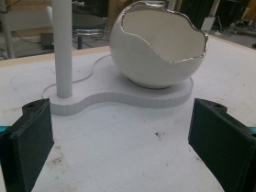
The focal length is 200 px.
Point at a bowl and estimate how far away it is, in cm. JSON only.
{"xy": [159, 44], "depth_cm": 33.9}
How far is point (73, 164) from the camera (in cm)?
19.3
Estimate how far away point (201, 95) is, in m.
0.326
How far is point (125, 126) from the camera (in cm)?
24.5
